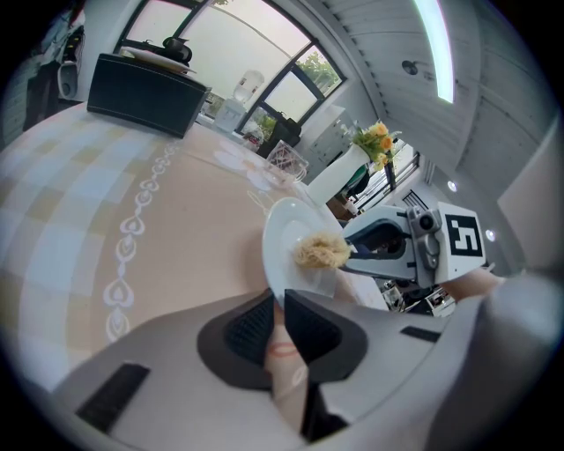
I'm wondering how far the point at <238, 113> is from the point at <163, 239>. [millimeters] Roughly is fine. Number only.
2016

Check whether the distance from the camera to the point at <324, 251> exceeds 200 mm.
No.

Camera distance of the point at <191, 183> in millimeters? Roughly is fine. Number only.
132

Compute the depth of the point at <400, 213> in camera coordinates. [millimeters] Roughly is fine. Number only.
140

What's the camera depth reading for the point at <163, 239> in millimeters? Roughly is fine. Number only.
80

